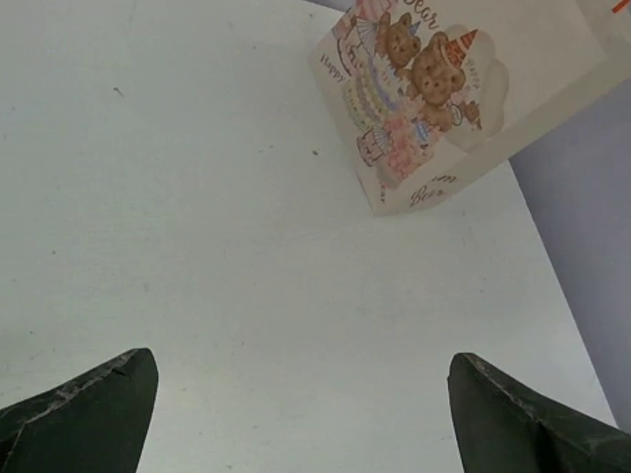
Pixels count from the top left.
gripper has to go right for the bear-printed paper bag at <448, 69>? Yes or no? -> Yes.
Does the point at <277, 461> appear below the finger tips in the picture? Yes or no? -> Yes.
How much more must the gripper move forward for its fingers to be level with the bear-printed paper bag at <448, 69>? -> 0.393 metres.
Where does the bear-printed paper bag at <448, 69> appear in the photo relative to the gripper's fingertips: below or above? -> Above.
